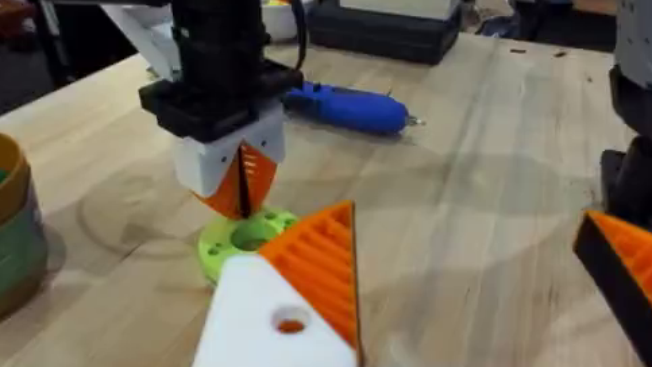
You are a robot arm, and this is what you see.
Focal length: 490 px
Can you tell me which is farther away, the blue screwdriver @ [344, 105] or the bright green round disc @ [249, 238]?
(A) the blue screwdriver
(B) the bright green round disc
(A) the blue screwdriver
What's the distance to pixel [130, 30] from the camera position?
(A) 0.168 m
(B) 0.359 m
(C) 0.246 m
(B) 0.359 m
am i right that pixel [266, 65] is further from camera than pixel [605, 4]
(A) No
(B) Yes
(A) No
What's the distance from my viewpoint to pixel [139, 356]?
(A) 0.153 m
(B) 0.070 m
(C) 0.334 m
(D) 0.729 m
(C) 0.334 m
